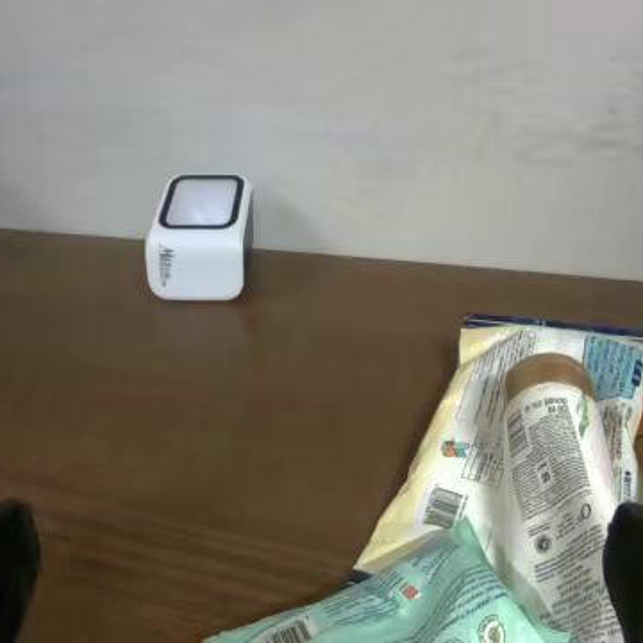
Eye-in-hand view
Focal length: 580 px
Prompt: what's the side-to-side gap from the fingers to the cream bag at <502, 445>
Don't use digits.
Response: nine centimetres right

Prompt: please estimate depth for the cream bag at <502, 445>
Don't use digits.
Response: thirty centimetres

